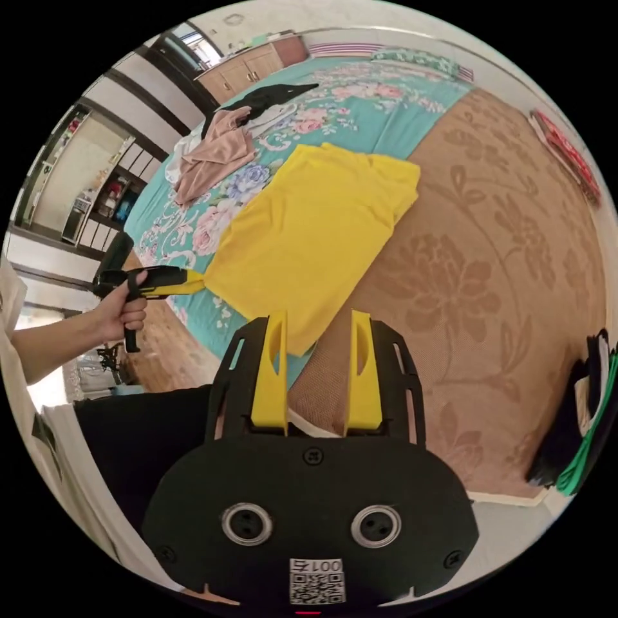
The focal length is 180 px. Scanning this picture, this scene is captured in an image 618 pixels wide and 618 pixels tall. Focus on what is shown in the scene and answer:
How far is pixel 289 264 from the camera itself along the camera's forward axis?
0.326 m

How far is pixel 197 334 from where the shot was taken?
14.20 inches

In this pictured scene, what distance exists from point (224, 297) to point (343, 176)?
37.1cm

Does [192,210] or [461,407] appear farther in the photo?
[192,210]

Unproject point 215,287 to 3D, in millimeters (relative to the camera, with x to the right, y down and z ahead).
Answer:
(-205, -59, 351)

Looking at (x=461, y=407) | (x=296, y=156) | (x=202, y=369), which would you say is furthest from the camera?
(x=202, y=369)

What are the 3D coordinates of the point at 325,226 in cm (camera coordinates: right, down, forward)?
(2.5, -17.0, 32.6)

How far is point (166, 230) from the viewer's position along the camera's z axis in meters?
0.487

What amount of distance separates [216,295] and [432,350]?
17.01 inches

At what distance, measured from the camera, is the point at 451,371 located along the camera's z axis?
0.254m

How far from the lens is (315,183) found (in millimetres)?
350

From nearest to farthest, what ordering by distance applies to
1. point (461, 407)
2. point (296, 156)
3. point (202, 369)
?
point (461, 407), point (296, 156), point (202, 369)

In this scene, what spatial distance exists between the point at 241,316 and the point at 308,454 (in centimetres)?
32.4

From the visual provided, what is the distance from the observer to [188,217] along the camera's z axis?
459mm

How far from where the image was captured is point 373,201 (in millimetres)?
319

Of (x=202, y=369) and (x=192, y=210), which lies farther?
(x=202, y=369)

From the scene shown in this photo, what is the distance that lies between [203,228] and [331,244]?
37.6 cm

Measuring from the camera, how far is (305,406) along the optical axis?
28.9cm

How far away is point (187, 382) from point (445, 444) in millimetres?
1717

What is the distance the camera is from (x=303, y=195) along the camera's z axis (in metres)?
0.350

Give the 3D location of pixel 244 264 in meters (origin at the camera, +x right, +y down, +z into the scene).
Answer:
(-0.136, -0.102, 0.346)

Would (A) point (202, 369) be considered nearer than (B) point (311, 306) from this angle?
No

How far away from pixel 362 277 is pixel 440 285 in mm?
145
